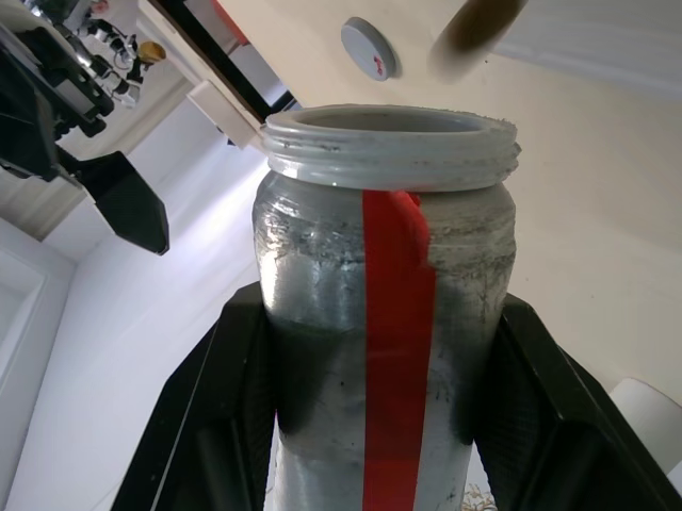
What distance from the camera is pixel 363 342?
64mm

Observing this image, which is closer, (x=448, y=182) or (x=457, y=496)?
(x=448, y=182)

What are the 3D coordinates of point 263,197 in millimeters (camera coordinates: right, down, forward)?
(-13, -10, 70)

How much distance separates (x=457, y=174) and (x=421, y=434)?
0.044m

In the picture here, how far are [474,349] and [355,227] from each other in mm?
29

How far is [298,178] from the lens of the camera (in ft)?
0.210

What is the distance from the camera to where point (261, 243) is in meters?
0.070

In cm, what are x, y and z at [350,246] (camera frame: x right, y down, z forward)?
(0.1, -0.2, 6.0)

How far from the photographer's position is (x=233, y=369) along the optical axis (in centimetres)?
6.3

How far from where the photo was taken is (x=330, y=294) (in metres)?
0.063

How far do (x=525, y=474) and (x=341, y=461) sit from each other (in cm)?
3.0

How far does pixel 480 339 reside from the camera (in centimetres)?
6.8

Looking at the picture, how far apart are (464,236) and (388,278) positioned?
0.041 feet

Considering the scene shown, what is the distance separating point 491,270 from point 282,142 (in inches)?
1.48

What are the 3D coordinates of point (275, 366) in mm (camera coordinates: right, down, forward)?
(-12, 20, 77)

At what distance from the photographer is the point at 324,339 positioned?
66 millimetres

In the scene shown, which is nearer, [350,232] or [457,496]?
[350,232]

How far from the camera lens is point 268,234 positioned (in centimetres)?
6.8

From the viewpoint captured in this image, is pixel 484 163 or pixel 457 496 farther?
pixel 457 496

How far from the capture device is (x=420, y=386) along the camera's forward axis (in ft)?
0.220
